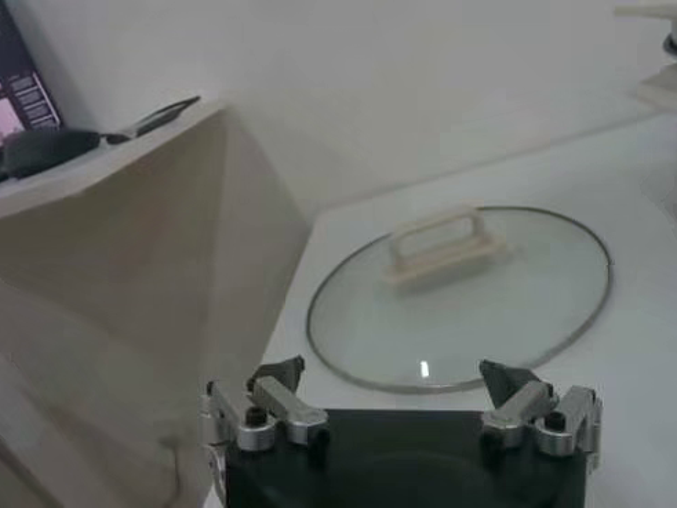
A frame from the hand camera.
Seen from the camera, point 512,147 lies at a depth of 63.9 cm.
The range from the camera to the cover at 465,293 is 39.7 cm.
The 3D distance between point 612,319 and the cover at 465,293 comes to 12.2 cm.
